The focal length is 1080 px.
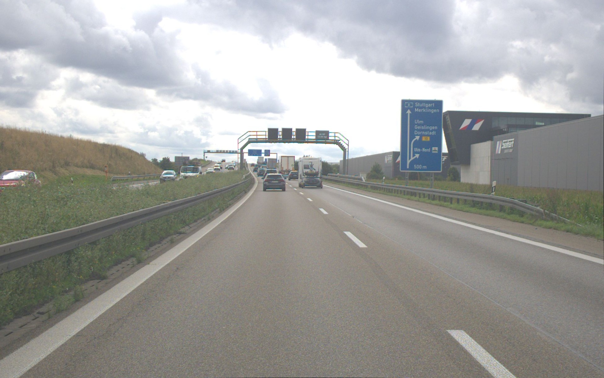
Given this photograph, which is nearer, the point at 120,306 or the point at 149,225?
the point at 120,306

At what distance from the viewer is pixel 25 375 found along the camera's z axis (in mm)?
8223

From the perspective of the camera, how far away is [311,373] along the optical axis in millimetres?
8338

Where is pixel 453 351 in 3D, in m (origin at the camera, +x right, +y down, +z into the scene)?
(1.33, 1.43, 9.33)

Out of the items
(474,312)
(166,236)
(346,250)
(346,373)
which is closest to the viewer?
(346,373)

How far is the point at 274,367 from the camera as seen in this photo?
28.1 feet

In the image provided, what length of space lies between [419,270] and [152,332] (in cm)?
763

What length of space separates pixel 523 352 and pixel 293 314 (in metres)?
3.17

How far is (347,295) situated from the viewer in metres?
13.7

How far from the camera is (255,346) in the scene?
9565 mm

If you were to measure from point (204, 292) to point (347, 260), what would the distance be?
216 inches

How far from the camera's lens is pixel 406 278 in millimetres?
15807

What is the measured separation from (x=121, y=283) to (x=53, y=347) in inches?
211

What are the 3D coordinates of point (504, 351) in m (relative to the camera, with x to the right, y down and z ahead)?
(1.77, 1.43, 9.32)

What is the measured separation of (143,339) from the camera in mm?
9936

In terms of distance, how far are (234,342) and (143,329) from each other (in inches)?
51.3

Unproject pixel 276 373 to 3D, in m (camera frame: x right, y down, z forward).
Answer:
(-0.18, 1.44, 8.32)

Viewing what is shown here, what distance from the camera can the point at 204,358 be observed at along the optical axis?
29.3ft

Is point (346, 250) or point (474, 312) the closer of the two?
point (474, 312)

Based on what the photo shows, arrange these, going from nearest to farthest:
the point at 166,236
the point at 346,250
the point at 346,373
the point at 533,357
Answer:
the point at 346,373, the point at 533,357, the point at 346,250, the point at 166,236

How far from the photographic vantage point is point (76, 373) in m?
8.30

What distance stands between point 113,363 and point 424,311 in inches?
171

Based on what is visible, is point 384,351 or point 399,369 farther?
point 384,351
